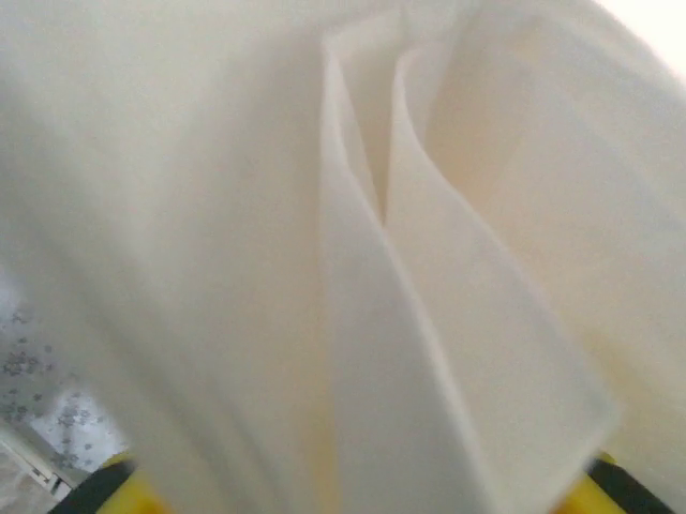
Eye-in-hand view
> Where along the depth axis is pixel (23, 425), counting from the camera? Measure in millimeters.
I'd say 650 millimeters.
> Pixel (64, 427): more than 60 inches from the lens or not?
no
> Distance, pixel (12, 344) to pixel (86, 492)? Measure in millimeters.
It comes to 726 millimeters.
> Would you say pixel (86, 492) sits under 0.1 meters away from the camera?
yes
